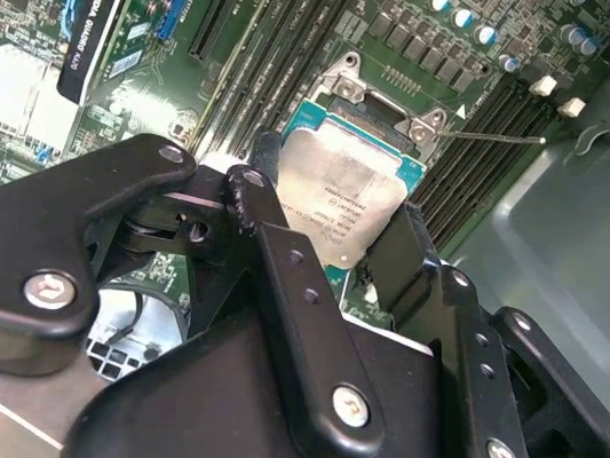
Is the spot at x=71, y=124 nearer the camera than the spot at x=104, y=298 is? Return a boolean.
True

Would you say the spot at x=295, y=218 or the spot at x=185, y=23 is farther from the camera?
spot at x=185, y=23

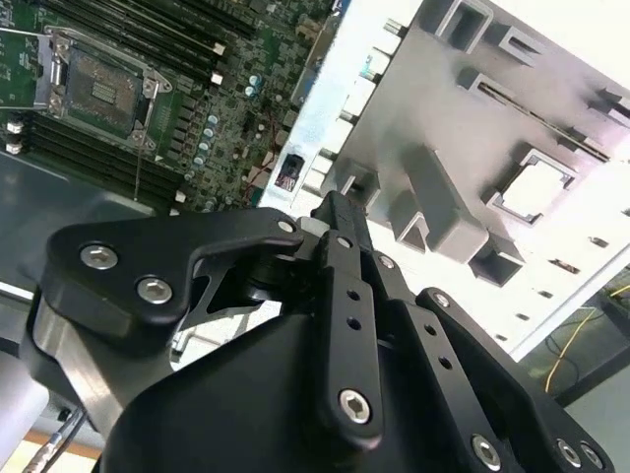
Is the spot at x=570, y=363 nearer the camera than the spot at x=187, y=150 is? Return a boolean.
False

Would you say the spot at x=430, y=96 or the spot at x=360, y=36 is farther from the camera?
spot at x=430, y=96

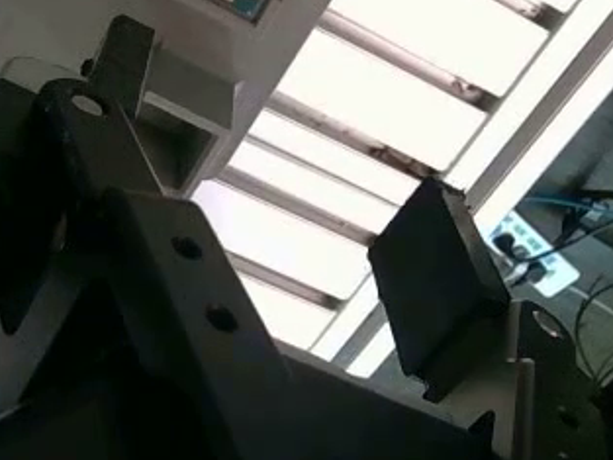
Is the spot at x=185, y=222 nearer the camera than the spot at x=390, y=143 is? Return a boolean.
True

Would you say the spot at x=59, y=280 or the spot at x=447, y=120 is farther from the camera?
spot at x=447, y=120

